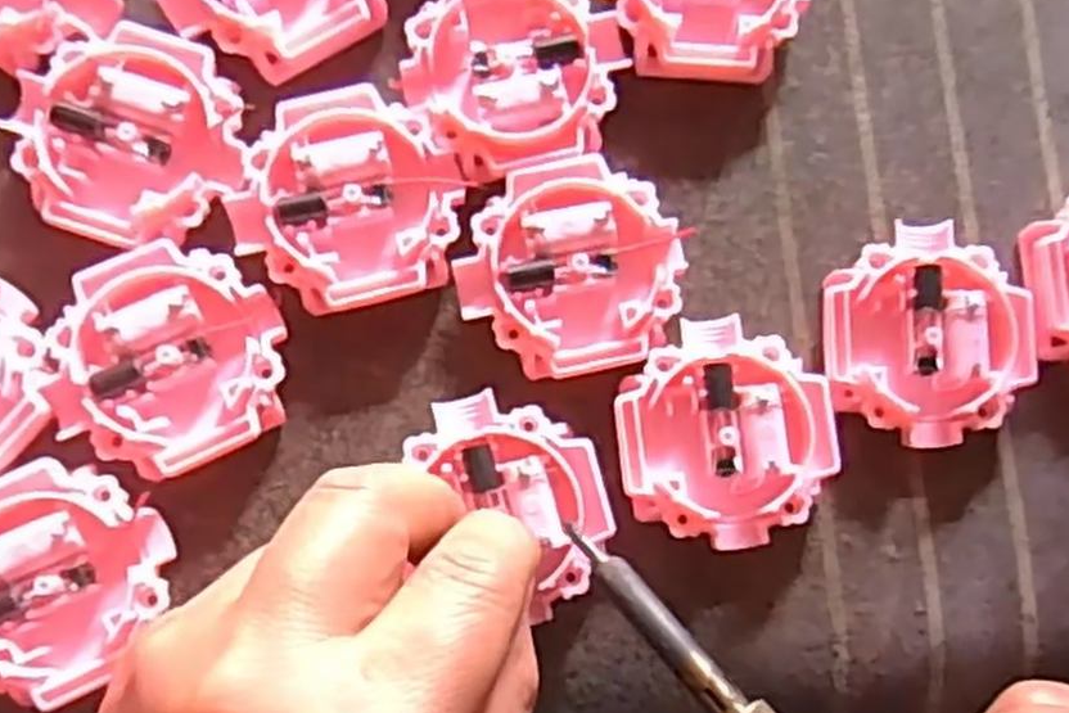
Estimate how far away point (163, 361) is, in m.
0.238
